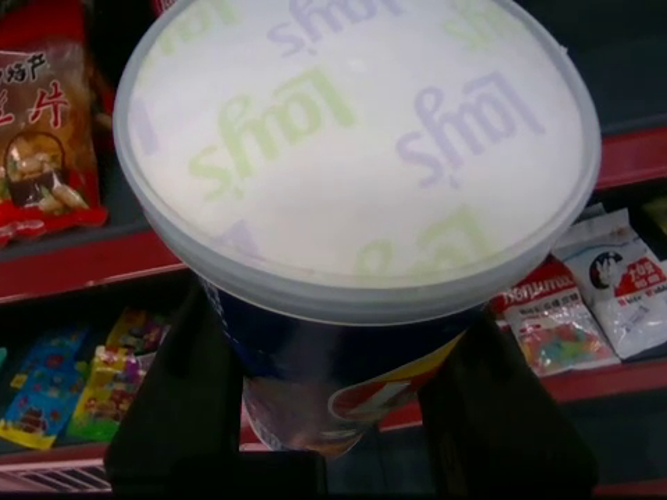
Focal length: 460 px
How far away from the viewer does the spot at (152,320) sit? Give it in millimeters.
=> 829
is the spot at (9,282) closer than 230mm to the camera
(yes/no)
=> no
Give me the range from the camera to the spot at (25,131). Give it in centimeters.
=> 41
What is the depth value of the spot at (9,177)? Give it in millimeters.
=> 408
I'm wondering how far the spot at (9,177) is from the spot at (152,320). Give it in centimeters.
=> 47
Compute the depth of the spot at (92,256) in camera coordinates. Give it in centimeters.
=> 39
